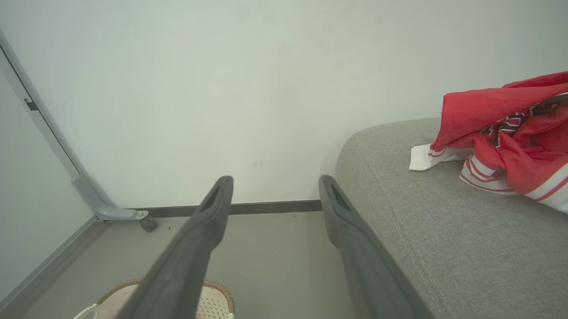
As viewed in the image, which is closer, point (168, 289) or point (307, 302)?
point (168, 289)

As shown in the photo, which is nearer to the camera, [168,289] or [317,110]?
[168,289]

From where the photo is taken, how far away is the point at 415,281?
9.14 inches

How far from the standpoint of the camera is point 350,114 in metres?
0.589

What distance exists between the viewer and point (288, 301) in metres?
0.537

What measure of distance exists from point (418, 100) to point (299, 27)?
0.349m

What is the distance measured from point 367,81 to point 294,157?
11.12 inches

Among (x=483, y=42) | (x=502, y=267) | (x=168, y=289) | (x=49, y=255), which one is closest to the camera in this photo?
(x=168, y=289)

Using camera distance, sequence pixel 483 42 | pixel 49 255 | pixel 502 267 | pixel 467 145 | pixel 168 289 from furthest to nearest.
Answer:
pixel 49 255 → pixel 483 42 → pixel 467 145 → pixel 502 267 → pixel 168 289

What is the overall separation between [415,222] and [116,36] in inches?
29.96

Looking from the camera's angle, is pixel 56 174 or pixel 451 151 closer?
pixel 451 151

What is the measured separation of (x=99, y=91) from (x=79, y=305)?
2.019 ft

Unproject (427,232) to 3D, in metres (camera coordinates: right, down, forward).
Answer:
(0.170, 0.067, 0.254)

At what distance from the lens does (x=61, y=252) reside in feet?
2.189

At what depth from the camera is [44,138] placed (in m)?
0.645

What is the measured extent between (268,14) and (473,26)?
0.457 metres

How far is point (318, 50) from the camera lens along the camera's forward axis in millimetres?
511

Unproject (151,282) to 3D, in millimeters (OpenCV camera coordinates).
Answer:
(-39, 31, 61)

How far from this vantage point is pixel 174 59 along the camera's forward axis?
545 millimetres

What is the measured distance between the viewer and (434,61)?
0.500 metres

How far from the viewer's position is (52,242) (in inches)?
25.61

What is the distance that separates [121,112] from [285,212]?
0.612 m

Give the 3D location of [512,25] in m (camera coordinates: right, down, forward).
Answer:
(0.504, -0.335, 0.441)
